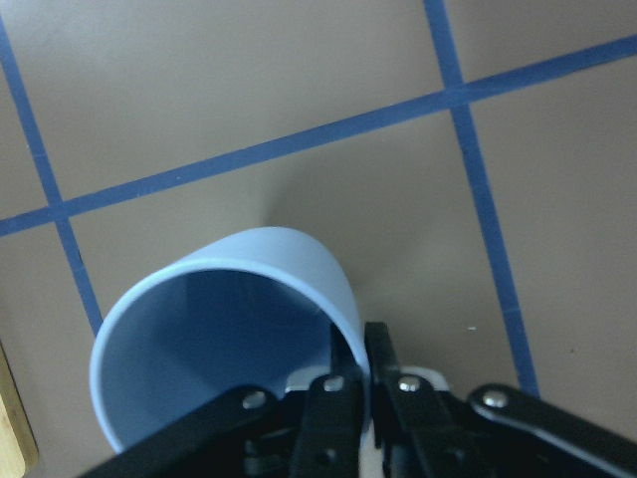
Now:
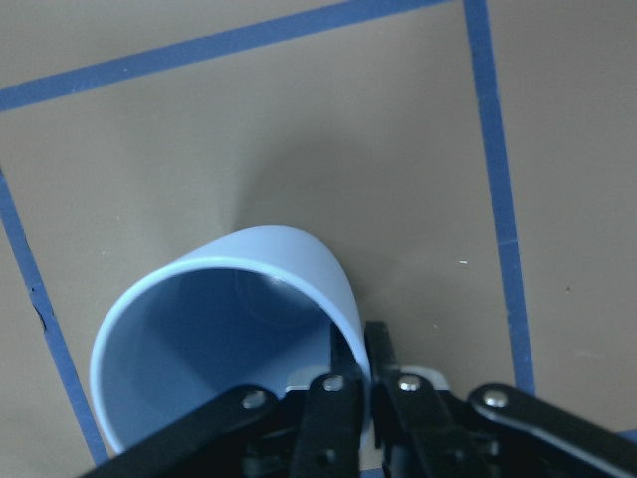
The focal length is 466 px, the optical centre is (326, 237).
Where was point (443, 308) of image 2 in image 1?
[453, 370]
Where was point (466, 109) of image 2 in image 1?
[460, 197]
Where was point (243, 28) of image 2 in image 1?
[270, 141]
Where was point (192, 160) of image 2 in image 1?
hidden
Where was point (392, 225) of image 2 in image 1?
[402, 298]
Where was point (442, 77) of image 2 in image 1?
[437, 172]
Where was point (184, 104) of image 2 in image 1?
[225, 202]
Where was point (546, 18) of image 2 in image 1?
[525, 120]
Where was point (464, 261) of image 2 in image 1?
[469, 328]
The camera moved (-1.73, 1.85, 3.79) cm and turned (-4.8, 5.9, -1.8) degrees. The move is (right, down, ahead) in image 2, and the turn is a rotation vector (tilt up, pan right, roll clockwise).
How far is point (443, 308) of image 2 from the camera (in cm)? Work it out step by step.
Same point in image 1: (453, 370)
Lens distortion: small
Corrected for the turn = (453, 370) rotated by (4.8, -5.9, 1.8) degrees = (397, 329)
Disparity in x = 397 - 443 = -46 px
Pixels from centre = 397 - 326 = 71 px
Depth = (focal length × move right - pixels from centre × move ahead) / disparity = (466 × (-1.73) - 71 × 3.79) / (-46) = (-806.18 - 269.09) / (-46) = -1075.27 / (-46) = 23.4 cm
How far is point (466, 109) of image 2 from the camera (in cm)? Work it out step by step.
Same point in image 1: (460, 197)
Lens distortion: small
Corrected for the turn = (460, 197) rotated by (4.8, -5.9, 1.8) degrees = (412, 162)
Disparity in x = 412 - 466 = -54 px
Pixels from centre = 412 - 326 = 86 px
Depth = (focal length × move right - pixels from centre × move ahead) / disparity = (466 × (-1.73) - 86 × 3.79) / (-54) = (-806.18 - 325.94) / (-54) = -1132.12 / (-54) = 21.0 cm
